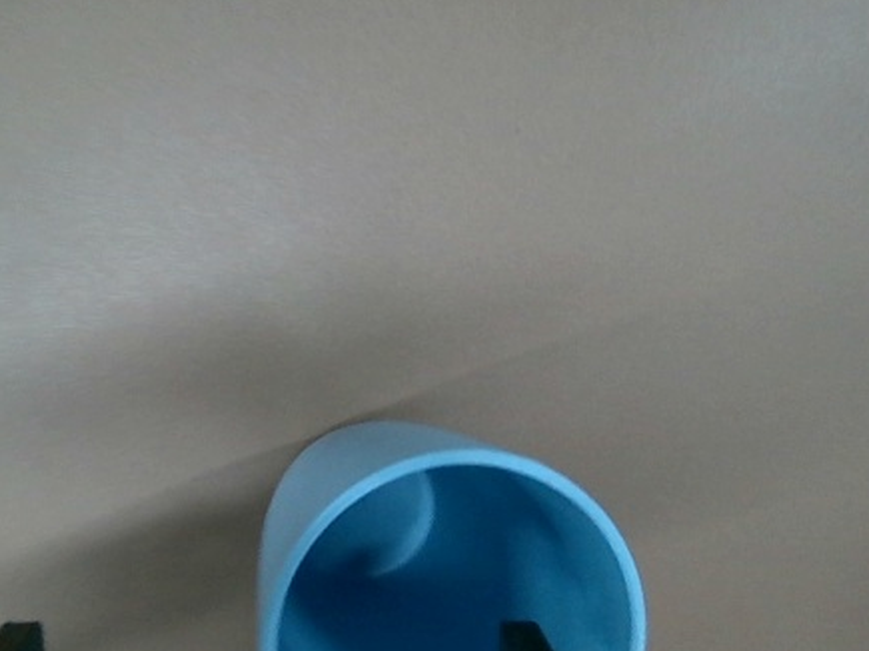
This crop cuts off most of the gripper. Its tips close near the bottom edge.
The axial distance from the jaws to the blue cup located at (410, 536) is 10.1 centimeters.
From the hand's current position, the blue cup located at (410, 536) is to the right.
